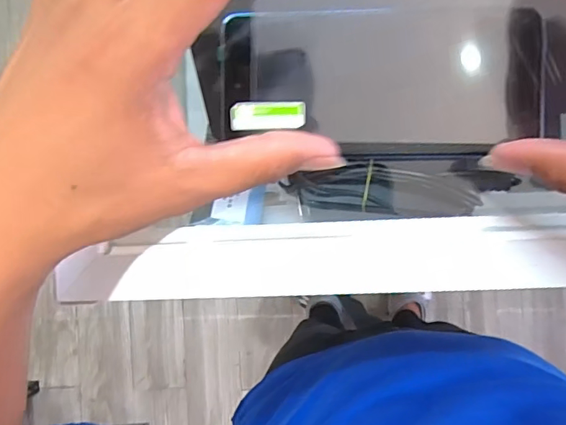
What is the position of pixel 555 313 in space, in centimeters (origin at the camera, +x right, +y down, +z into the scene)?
(69.9, 25.9, 123.3)

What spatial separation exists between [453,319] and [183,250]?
1139mm

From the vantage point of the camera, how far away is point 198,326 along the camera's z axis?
4.352 feet

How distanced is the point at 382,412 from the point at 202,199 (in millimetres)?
155

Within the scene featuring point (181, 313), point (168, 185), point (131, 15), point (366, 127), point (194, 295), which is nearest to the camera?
point (131, 15)

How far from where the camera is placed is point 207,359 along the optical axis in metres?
1.331

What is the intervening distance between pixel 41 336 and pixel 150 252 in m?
1.280

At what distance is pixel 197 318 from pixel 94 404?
378 mm

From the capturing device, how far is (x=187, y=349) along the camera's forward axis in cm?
133.3

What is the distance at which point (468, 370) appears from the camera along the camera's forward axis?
0.281 m

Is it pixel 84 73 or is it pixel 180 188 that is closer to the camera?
pixel 84 73

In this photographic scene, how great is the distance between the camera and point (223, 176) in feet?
0.610

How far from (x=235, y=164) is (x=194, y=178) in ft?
0.054

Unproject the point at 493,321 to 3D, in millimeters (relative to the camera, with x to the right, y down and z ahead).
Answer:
(551, 286, 1261)

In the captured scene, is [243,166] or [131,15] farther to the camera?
[243,166]

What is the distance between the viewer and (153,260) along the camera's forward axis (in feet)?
0.869

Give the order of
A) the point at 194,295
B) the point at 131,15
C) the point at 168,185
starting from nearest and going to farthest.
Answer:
the point at 131,15 → the point at 168,185 → the point at 194,295

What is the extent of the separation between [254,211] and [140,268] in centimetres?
24.4

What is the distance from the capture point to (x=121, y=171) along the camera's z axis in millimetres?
171

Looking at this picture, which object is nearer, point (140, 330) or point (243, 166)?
point (243, 166)

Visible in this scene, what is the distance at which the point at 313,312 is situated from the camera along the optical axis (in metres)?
1.195

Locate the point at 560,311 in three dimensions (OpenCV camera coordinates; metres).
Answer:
(0.710, 0.253, 1.232)

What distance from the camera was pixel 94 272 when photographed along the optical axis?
266mm
